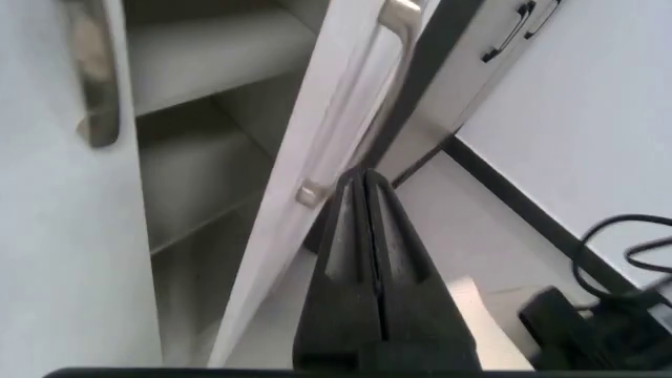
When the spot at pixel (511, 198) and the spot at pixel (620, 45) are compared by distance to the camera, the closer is the spot at pixel (620, 45).
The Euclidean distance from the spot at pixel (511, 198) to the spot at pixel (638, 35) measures 48 centimetres.
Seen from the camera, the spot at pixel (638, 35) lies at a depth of 74 centimetres.
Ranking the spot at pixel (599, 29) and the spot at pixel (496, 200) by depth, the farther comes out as the spot at pixel (496, 200).
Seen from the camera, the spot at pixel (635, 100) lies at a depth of 75 centimetres.
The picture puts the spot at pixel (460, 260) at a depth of 87 centimetres.
